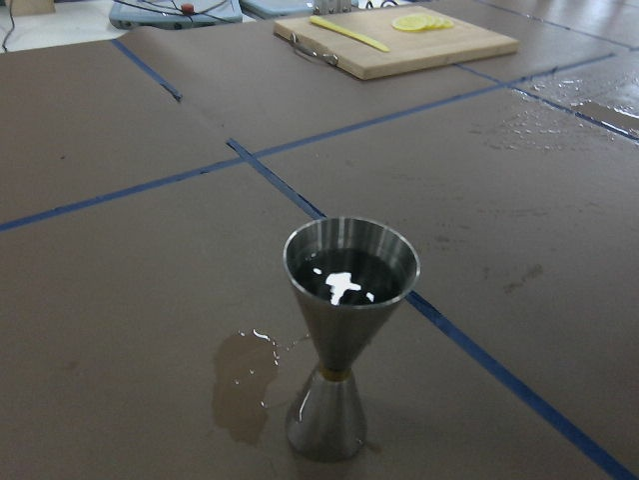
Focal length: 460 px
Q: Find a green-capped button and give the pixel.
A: I can't answer that: there isn't a green-capped button in the photo.
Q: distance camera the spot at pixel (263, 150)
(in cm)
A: Approximately 45.4 cm.
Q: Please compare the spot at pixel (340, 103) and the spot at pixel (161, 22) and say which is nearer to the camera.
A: The closer one is the spot at pixel (340, 103).
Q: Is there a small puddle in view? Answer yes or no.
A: yes
